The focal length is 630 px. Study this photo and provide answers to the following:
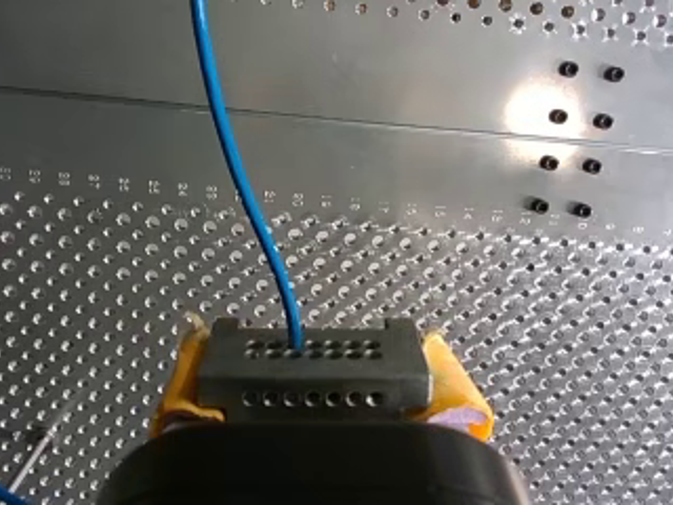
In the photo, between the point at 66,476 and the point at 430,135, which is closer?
the point at 430,135

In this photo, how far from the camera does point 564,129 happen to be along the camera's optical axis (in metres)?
0.439

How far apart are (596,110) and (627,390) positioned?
218 millimetres

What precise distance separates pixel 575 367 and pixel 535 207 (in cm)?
13.4

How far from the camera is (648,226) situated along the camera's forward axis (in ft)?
1.517

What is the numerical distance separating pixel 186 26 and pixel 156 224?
13.3 cm

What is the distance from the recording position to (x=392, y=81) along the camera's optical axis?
42.2 cm

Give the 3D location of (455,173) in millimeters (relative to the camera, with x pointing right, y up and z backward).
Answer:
(82, 54, -443)

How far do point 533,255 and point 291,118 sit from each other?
19.8 cm

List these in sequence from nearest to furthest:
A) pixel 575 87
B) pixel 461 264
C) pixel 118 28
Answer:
1. pixel 118 28
2. pixel 575 87
3. pixel 461 264

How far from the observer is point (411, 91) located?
16.74 inches

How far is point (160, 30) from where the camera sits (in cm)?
40.5

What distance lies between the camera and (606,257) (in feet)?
1.536

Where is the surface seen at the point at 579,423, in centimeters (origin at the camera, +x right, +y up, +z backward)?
(19.1, -13.5, -50.7)

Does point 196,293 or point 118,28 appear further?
point 196,293

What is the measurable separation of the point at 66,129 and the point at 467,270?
0.295 m

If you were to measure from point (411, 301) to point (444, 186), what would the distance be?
88mm

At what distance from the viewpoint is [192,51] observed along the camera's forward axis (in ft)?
1.343

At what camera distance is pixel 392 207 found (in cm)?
44.7

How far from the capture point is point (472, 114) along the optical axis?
43.2cm

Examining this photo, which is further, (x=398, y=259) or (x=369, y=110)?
(x=398, y=259)

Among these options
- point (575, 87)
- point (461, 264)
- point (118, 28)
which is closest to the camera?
point (118, 28)

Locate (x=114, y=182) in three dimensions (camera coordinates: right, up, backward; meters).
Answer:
(-0.152, 0.048, -0.430)
